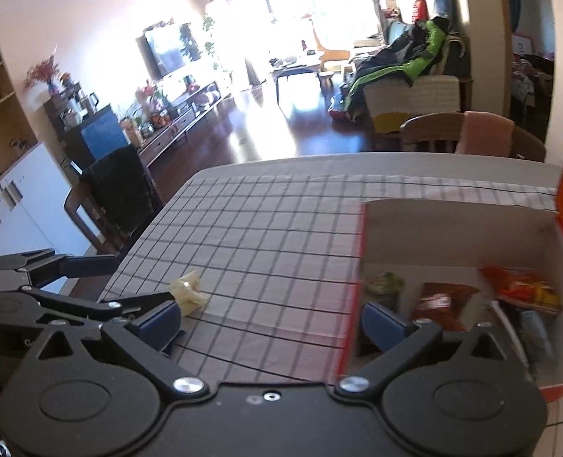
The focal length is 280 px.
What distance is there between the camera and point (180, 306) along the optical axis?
14.21 inches

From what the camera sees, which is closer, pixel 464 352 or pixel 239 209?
pixel 464 352

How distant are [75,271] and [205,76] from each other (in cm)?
412.0

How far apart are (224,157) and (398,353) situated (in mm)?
2723

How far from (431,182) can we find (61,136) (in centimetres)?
244.0

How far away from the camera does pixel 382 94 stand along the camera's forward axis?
160.7 centimetres

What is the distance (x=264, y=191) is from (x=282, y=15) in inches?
173.58

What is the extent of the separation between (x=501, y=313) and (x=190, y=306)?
0.40m

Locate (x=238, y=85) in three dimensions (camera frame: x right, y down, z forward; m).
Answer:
(-0.681, -2.317, 4.100)

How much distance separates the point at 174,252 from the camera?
0.50 meters

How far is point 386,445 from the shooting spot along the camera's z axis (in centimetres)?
3.7

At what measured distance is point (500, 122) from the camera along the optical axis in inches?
21.21

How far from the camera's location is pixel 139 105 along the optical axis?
2.57m

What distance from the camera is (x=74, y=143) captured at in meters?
1.66

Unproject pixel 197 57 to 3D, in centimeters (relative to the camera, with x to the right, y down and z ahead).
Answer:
(-119.3, -250.6, 342.8)

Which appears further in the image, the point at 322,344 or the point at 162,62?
the point at 162,62

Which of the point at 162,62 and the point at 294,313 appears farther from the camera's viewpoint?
the point at 162,62

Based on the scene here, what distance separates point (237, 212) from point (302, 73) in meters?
3.04

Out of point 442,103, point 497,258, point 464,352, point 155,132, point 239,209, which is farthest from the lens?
point 155,132

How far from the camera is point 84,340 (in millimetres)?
65

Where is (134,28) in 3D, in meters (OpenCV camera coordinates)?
(-1.641, -2.305, 2.284)

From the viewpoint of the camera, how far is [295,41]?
3.65 meters

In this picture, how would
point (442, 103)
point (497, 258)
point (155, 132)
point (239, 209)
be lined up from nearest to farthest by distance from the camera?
point (497, 258) < point (239, 209) < point (442, 103) < point (155, 132)
